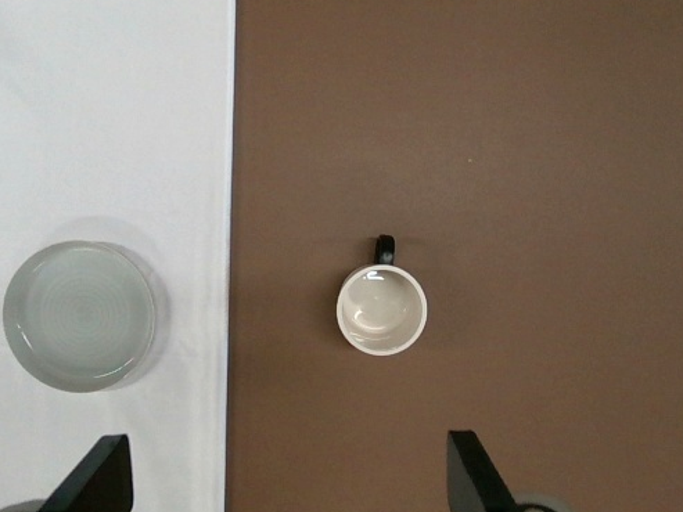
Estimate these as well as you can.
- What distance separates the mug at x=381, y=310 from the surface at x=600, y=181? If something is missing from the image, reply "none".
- Approx. 301 mm.
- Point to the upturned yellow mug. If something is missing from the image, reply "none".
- none
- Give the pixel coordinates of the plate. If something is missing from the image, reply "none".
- x=81, y=314
